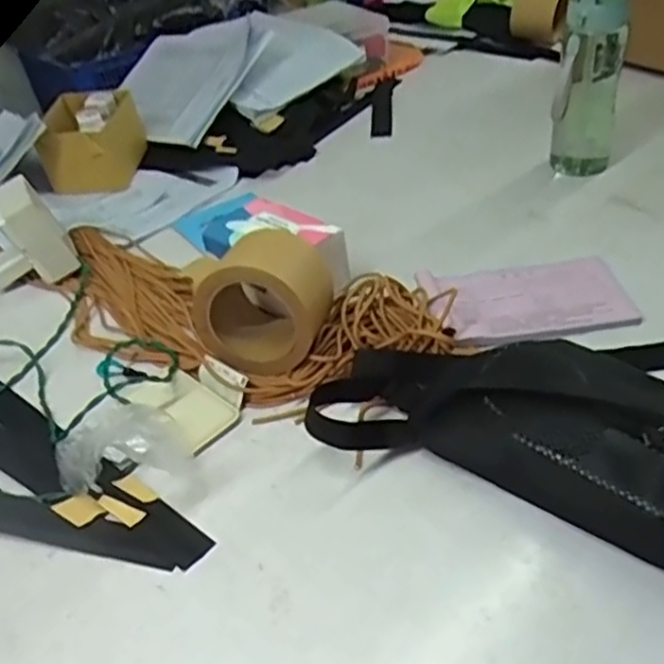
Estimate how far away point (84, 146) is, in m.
0.899
